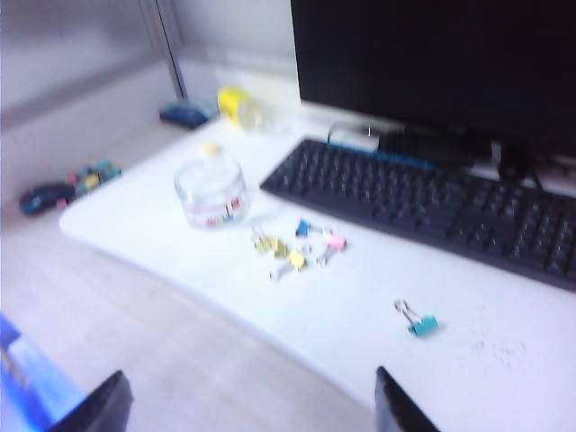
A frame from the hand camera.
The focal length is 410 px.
The estimated depth of the spot at pixel 249,90 from the camera is 35.7 inches.
Compared with the spot at pixel 463,373, the spot at pixel 141,294 is farther from the lens by 7.9 inches.
Out of the blue clip @ 303,228 and the spot at pixel 291,312, the one further from the camera is the blue clip @ 303,228.
The direct distance between the blue clip @ 303,228 and the spot at pixel 324,308 works out to 5.4 inches.
The spot at pixel 261,239 lies at roughly 22.1 inches from the camera.
The spot at pixel 324,308 is at a depth of 18.3 inches.
The 3D distance between the spot at pixel 141,294 and the spot at pixel 463,373 comes to 16.8 inches.
Judging by eye, the spot at pixel 58,383 is 19.7 inches from the camera.
